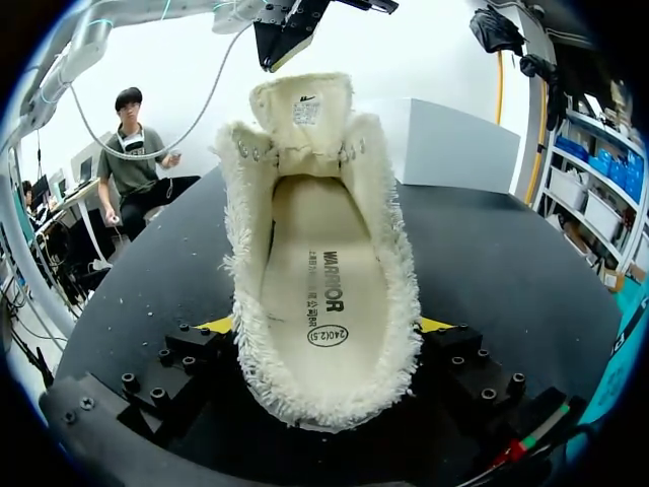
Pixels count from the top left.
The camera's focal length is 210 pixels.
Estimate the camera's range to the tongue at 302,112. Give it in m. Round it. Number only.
0.14

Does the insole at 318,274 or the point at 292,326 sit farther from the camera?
insole at 318,274

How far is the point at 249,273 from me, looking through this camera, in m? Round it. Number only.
0.09

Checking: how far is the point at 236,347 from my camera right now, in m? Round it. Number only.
0.07

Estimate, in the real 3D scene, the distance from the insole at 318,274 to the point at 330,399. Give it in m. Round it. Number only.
0.07

